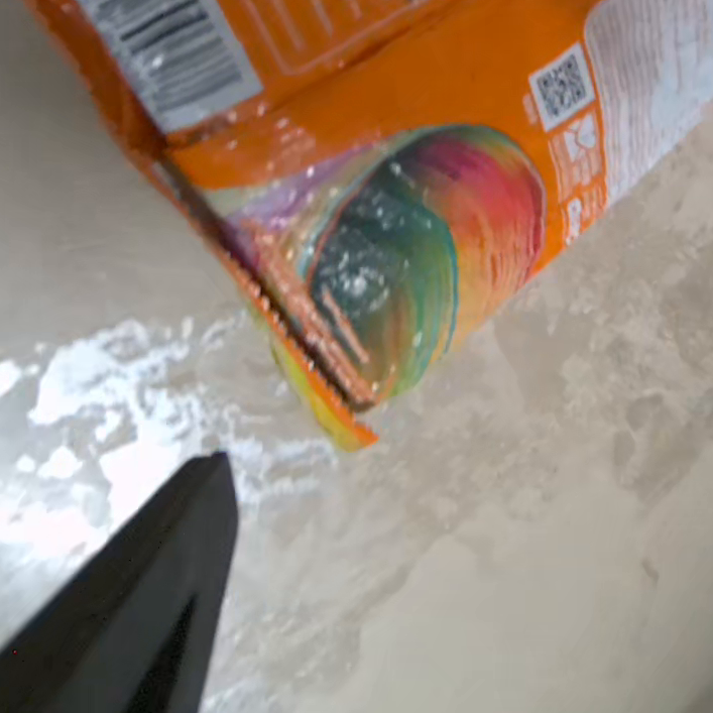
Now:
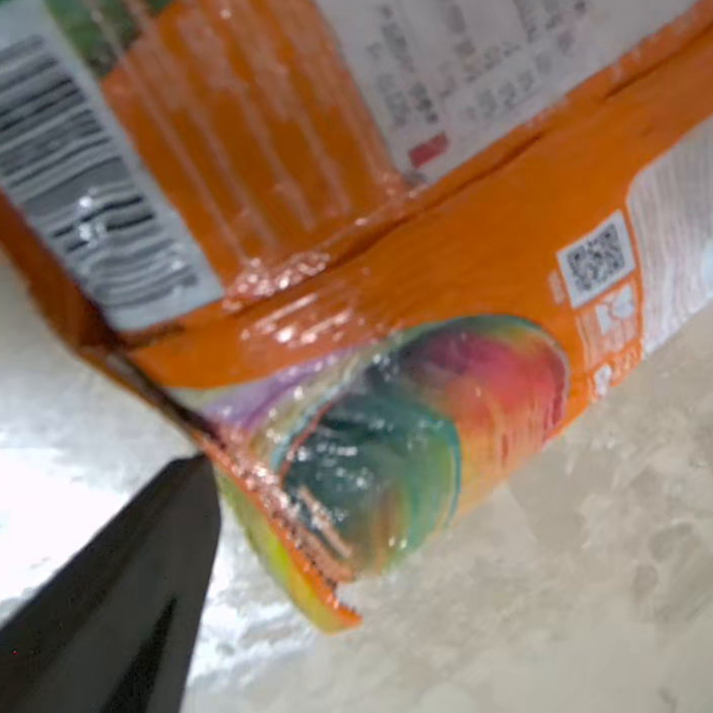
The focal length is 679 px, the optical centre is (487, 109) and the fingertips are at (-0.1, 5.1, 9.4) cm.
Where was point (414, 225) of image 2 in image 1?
[412, 35]
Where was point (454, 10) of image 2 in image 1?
out of view
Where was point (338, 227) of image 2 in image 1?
[351, 33]
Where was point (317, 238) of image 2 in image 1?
[334, 42]
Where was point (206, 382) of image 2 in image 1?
[245, 179]
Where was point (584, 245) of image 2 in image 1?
[550, 72]
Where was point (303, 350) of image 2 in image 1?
[326, 148]
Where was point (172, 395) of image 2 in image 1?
[208, 202]
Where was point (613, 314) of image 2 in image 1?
[579, 142]
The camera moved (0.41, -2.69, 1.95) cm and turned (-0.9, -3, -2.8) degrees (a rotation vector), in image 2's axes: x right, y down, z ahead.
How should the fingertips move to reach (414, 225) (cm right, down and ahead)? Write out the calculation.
Match in image 1: (412, 35)
Lens distortion: small
Without the rotation = (412, 35) rotated by (0.9, 3, 2.8) degrees = (452, 22)
Parallax in y = 22 − 225 = -203 px
Pixels from centre = 22 − 109 = -87 px
Depth = (focal length × move down − pixels from centre × move ahead) ÷ parallax = (679 × (-2.69) − (-87) × 1.95) ÷ (-203) = (-1826.51 − (-169.65)) ÷ (-203) = -1656.86 ÷ (-203) = 8.2 cm
Right of the camera = (x − centre x) × depth ÷ focal length = (414 − 487) × 8.2 ÷ 679 = -0.9 cm
Down from the camera = (y − centre y) × depth ÷ focal length = (225 − 109) × 8.2 ÷ 679 = 1.4 cm
Offset = (right, down, depth) − fingertips = (-0.9, 1.4, 8.2) − (-0.1, 5.1, 9.4) = (-0.8, -3.7, -1.2) cm
Between the fingers? no
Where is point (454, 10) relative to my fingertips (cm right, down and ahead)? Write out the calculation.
Match in image 1: out of view, so can't triangulate
Depth ≈ 7.9 cm
Right of the camera = (x − centre x) × depth ÷ focal length = (454 − 487) × 7.9 ÷ 679 = -0.4 cm
Down from the camera = (y − centre y) × depth ÷ focal length = (10 − 109) × 7.9 ÷ 679 = -1.2 cm
Offset = (right, down, depth) − fingertips = (-0.4, -1.2, 7.9) − (-0.1, 5.1, 9.4) = (-0.3, -6.3, -1.5) cm
Between the fingers? no
